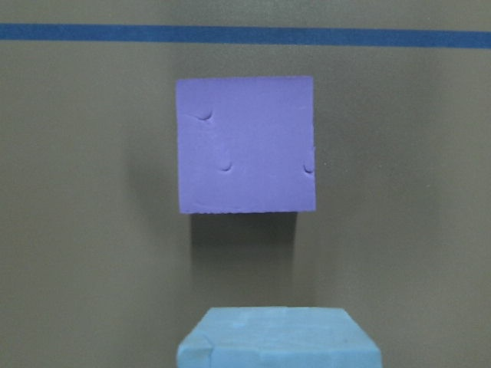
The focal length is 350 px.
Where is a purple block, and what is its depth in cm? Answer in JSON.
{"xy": [246, 128], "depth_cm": 15.8}
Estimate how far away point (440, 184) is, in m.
0.218
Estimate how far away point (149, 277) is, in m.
0.225
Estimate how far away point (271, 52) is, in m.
0.216
